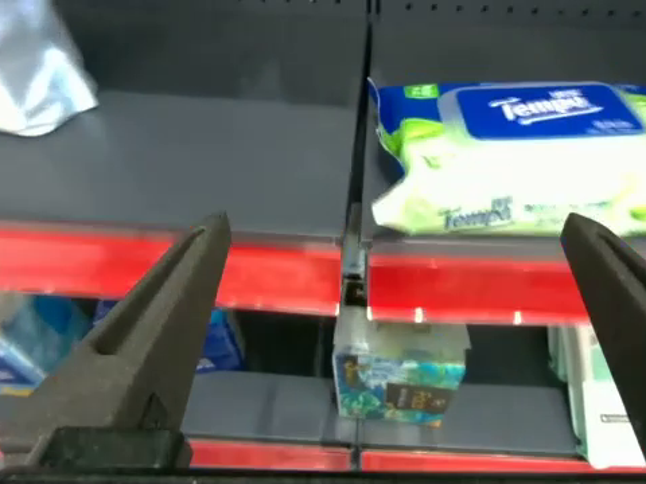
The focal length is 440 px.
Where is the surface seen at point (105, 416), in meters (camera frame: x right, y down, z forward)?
(-0.032, 0.026, 0.070)

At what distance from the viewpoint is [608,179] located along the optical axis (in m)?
0.229

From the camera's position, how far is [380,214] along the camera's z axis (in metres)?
0.231

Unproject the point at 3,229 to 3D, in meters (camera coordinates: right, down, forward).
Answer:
(-0.188, -0.008, 0.279)

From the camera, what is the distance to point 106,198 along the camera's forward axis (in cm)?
28.6

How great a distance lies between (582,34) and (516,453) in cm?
50.3

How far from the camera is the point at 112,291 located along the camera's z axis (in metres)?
0.283

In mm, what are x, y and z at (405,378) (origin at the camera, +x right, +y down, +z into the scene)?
(89, 146, 466)

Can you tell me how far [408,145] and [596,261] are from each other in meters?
0.153

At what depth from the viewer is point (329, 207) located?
0.272m

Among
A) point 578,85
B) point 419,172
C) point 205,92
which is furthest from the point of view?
point 205,92

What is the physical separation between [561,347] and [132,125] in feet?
1.917

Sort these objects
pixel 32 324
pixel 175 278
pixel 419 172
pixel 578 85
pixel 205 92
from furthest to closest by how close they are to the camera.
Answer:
1. pixel 32 324
2. pixel 205 92
3. pixel 578 85
4. pixel 419 172
5. pixel 175 278

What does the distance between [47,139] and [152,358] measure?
0.308 meters

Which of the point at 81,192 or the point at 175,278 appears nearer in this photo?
the point at 175,278

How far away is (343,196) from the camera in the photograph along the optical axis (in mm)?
278

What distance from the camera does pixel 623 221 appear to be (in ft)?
0.796

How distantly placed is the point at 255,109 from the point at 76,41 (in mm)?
212

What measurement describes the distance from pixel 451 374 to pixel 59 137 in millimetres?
396

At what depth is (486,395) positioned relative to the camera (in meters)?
0.607

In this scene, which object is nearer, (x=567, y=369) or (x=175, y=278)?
(x=175, y=278)

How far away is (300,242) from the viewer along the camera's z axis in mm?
259
